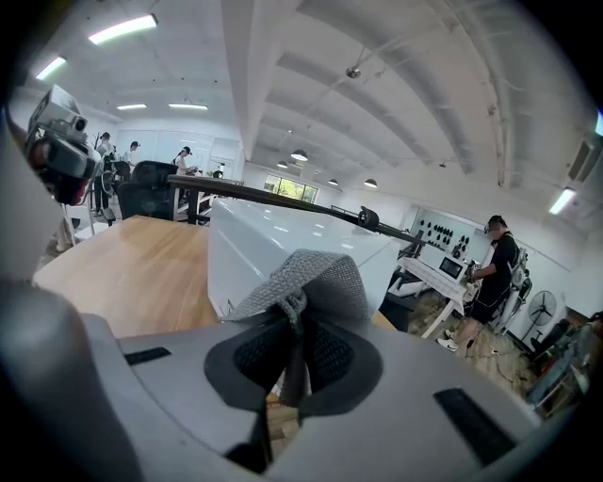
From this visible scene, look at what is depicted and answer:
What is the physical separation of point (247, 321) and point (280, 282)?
0.105 ft

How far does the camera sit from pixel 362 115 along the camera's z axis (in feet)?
9.468

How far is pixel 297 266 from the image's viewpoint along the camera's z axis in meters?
0.087

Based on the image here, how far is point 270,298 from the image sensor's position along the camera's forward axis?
8.2cm

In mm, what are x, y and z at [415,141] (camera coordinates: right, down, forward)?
(3165, -2713, 2883)

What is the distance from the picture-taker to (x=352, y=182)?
639.9 cm

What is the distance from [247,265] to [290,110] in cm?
488.1

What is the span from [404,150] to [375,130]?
3.983 feet

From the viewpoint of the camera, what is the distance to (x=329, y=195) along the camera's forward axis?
20.820 feet

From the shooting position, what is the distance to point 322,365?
7.2 centimetres

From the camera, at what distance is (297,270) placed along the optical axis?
0.283 feet

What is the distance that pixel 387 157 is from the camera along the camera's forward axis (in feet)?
14.111

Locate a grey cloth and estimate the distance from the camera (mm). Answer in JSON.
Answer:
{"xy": [316, 283], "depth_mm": 95}

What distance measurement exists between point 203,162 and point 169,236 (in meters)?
5.081

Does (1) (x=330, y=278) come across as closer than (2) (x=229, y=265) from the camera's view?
Yes

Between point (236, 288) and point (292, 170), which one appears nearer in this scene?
point (236, 288)

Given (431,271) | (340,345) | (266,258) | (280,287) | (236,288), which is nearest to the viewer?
(340,345)

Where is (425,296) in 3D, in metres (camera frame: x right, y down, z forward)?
(2.624, 1.208, 2.341)
